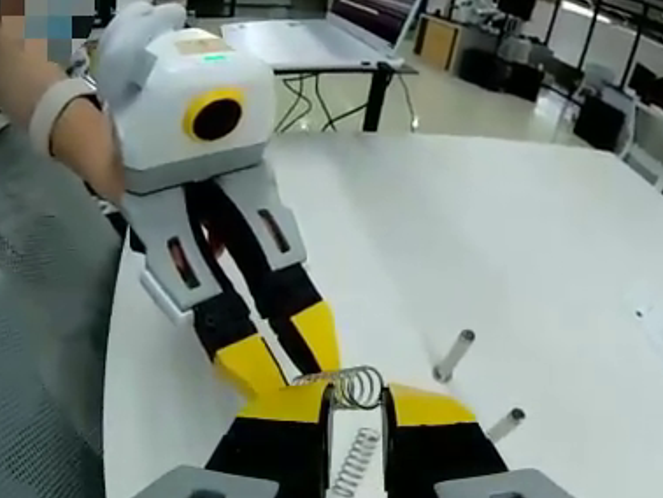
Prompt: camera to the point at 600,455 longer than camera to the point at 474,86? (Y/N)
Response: N

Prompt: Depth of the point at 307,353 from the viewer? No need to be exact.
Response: ~18 cm

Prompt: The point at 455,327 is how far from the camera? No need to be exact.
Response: ~33 cm

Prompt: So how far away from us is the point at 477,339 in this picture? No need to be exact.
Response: ~32 cm

